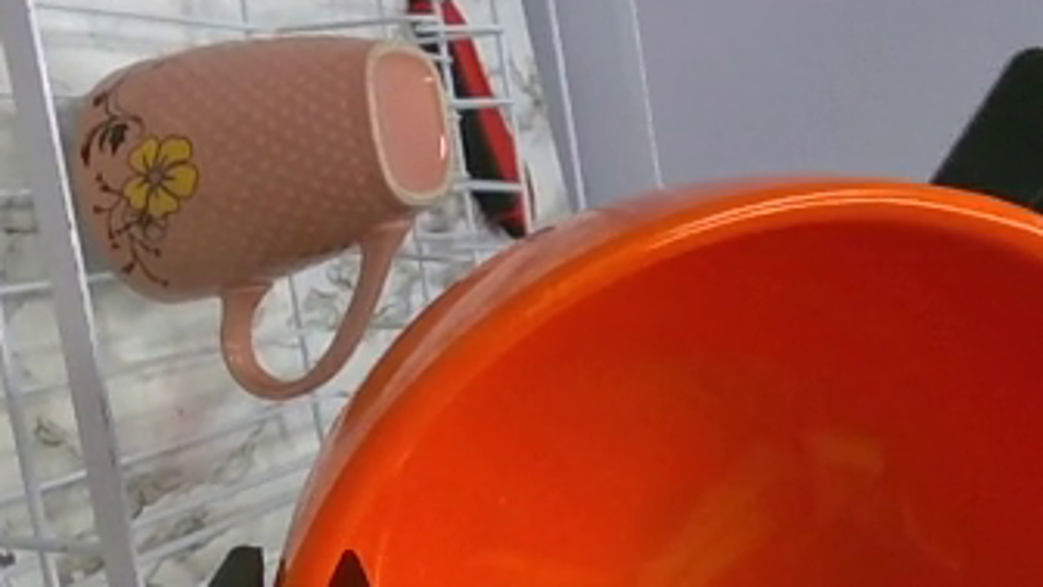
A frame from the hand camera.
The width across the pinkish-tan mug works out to 11.0 centimetres.
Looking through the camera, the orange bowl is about 17.8 centimetres away.
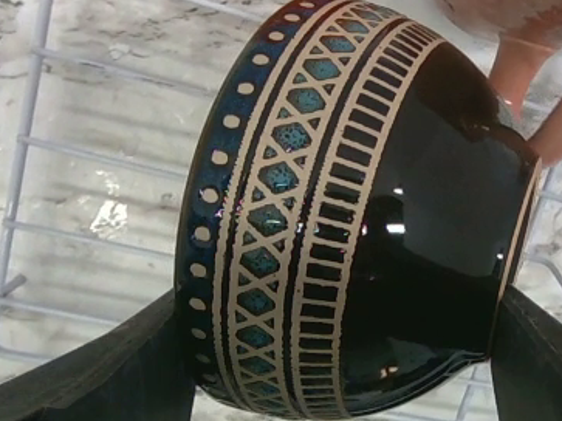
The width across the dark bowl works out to 6.8 centimetres.
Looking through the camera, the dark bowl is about 11.0 centimetres away.
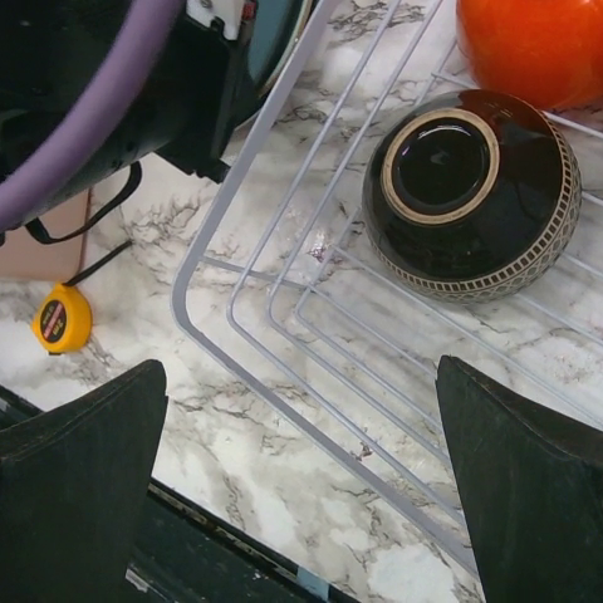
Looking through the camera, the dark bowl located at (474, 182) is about 21.0 centimetres away.
